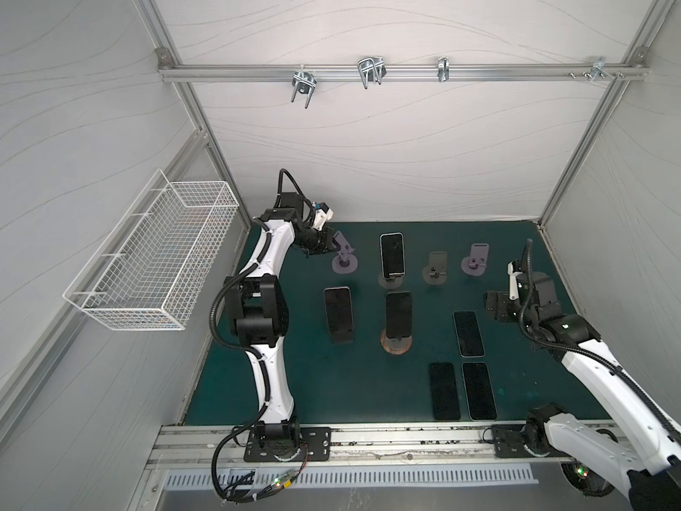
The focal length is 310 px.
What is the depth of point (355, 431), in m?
0.783
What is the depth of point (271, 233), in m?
0.651
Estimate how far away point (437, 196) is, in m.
1.142
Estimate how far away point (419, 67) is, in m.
0.811
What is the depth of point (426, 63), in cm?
82.5
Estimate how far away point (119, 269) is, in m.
0.626
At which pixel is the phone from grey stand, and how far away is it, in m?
(477, 382), 0.842 m
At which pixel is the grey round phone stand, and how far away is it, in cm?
(434, 273), 104.1 cm
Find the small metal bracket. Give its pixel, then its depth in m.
(444, 70), 0.815 m
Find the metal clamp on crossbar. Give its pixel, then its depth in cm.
(303, 81), 81.0 cm
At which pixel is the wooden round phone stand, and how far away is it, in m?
(395, 346), 0.911 m
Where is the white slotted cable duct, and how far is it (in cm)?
(179, 480), 70.8 cm
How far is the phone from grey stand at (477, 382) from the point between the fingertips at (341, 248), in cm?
53.8
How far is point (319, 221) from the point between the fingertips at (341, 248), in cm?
11.2
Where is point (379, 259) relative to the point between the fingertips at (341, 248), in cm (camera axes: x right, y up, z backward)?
11.5, -3.5, -3.9
